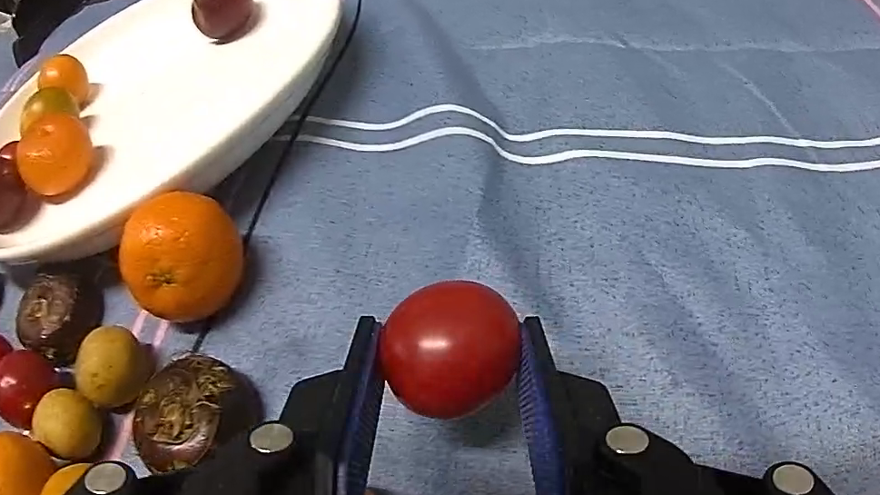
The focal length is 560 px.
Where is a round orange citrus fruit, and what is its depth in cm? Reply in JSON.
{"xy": [182, 261], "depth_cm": 16.4}
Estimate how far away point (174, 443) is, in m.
0.130
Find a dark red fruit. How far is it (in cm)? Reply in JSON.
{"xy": [449, 342], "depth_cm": 10.4}
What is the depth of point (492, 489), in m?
0.129
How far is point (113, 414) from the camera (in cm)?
16.0
